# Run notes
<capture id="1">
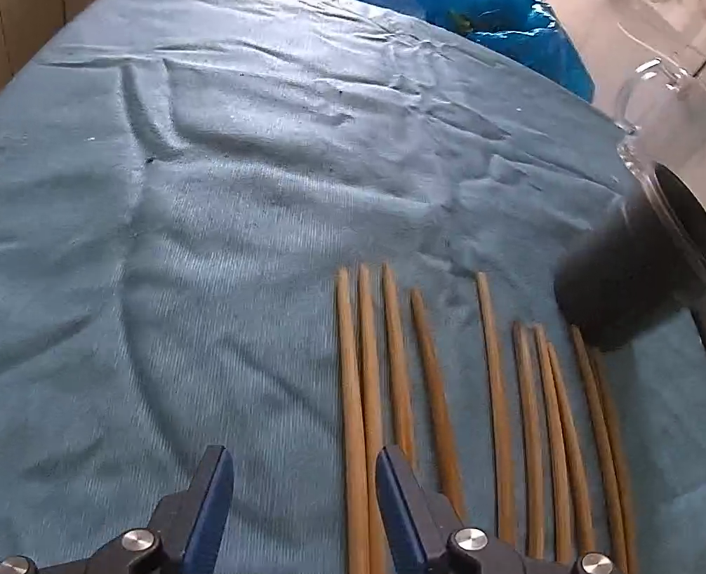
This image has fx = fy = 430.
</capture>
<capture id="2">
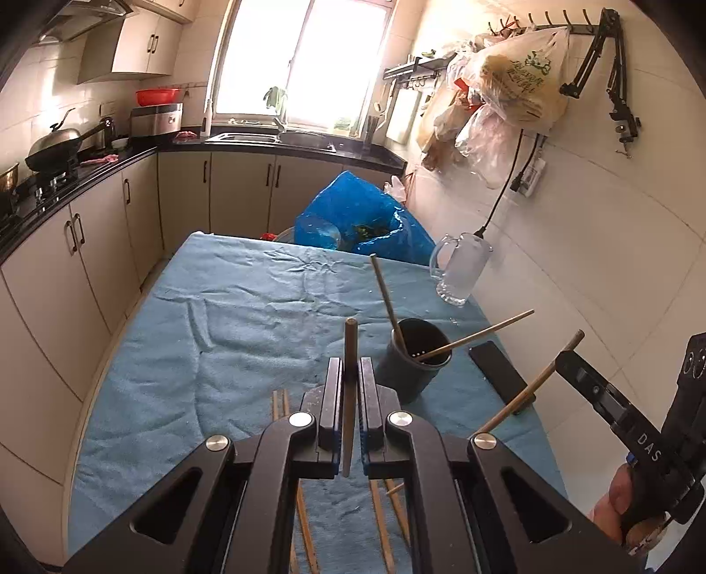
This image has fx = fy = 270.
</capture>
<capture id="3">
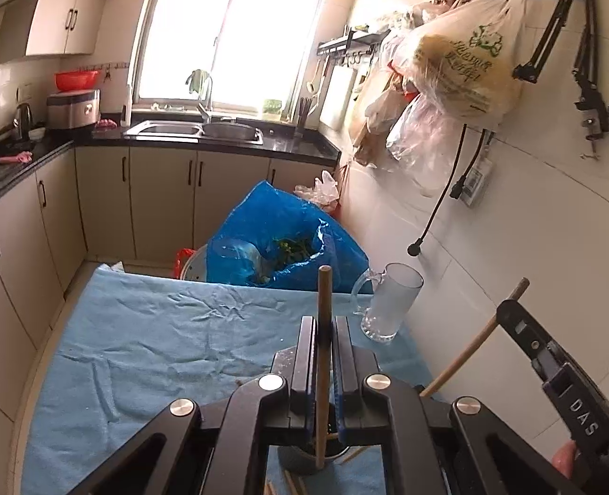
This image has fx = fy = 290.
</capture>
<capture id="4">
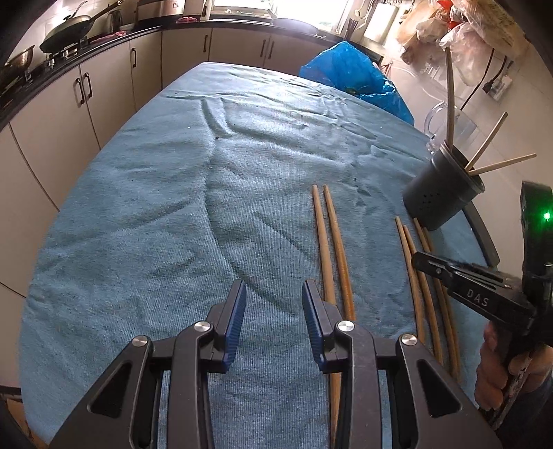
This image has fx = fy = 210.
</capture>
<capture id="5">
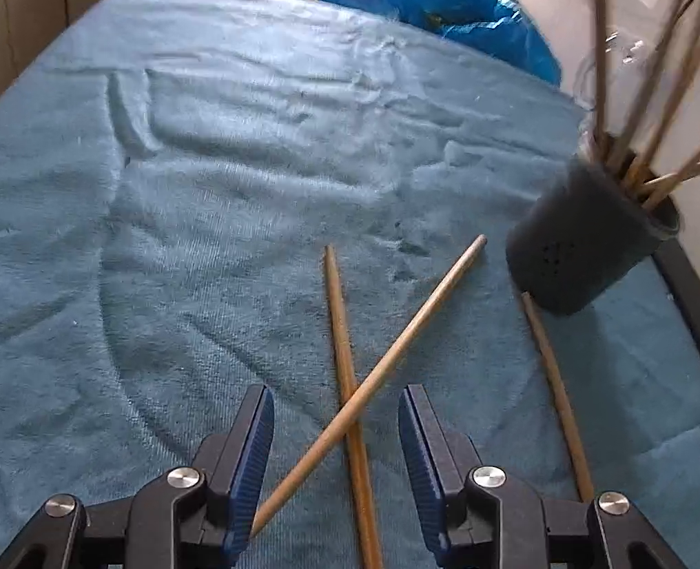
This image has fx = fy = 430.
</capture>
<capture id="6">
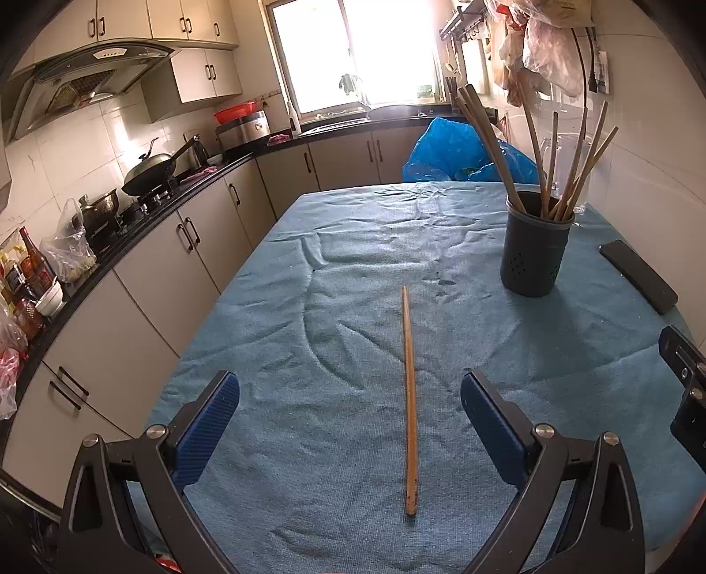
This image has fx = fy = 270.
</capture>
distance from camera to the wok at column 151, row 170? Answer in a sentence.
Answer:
The estimated depth of the wok at column 151, row 170 from the camera is 35.0 inches.
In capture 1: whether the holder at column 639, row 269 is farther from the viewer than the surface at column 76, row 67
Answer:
No.
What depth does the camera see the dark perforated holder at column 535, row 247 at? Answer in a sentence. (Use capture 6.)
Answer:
The distance between the lens and the dark perforated holder at column 535, row 247 is 8.9 inches.
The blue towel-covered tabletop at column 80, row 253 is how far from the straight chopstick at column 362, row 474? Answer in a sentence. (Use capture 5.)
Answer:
Taking depth into account, the straight chopstick at column 362, row 474 and the blue towel-covered tabletop at column 80, row 253 are 6.7 inches apart.
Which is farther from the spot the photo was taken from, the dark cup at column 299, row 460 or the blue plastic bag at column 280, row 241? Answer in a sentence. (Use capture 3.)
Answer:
Comparing the dark cup at column 299, row 460 with the blue plastic bag at column 280, row 241, the object at greater depth is the blue plastic bag.
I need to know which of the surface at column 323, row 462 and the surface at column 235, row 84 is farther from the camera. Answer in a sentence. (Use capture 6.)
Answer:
Of the pair the surface at column 323, row 462 and the surface at column 235, row 84, the one farther out is the surface at column 235, row 84.
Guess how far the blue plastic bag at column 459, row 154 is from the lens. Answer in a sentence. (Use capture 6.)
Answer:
The camera is separated from the blue plastic bag at column 459, row 154 by 29.0 inches.
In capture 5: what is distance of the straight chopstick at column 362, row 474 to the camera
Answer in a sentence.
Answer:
Judging by eye, the straight chopstick at column 362, row 474 is 6.6 inches from the camera.
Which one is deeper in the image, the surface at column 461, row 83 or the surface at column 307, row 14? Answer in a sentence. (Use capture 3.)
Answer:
Comparing the surface at column 461, row 83 and the surface at column 307, row 14, the more distant object is the surface at column 307, row 14.
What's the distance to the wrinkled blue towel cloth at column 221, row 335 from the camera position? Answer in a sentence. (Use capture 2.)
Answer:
The camera is separated from the wrinkled blue towel cloth at column 221, row 335 by 14.6 inches.
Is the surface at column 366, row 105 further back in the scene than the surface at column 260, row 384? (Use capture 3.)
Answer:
Yes.
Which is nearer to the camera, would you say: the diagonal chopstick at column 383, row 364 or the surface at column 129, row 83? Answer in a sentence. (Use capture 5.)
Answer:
Comparing the diagonal chopstick at column 383, row 364 and the surface at column 129, row 83, the smaller distance from the camera belongs to the diagonal chopstick at column 383, row 364.
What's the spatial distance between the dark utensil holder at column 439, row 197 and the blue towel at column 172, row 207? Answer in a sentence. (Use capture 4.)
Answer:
The blue towel at column 172, row 207 lies at a distance from the dark utensil holder at column 439, row 197 of about 11.1 inches.
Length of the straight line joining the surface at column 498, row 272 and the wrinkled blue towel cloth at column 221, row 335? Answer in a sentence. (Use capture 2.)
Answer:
From the surface at column 498, row 272 to the wrinkled blue towel cloth at column 221, row 335 it is 28.0 inches.
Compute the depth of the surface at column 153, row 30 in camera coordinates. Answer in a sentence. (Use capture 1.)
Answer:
Seen from the camera, the surface at column 153, row 30 lies at a depth of 11.0 inches.
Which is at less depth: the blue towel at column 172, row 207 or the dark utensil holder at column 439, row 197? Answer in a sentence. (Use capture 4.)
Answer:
Between the dark utensil holder at column 439, row 197 and the blue towel at column 172, row 207, the nearer to the camera turns out to be the blue towel.
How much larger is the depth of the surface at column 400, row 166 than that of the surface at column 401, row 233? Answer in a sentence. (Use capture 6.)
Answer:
Along the viewing axis, the surface at column 400, row 166 lies beyond the surface at column 401, row 233 by 38.3 inches.
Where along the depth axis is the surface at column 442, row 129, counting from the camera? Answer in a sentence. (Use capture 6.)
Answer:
The surface at column 442, row 129 lies at roughly 27.0 inches from the camera.
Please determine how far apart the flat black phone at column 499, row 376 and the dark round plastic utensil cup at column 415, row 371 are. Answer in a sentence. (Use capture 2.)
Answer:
Measured in 3D, the distance from the flat black phone at column 499, row 376 to the dark round plastic utensil cup at column 415, row 371 is 9.7 inches.
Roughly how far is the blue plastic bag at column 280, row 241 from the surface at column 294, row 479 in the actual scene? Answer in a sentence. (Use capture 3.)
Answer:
distance from the blue plastic bag at column 280, row 241 to the surface at column 294, row 479 is roughly 27.1 inches
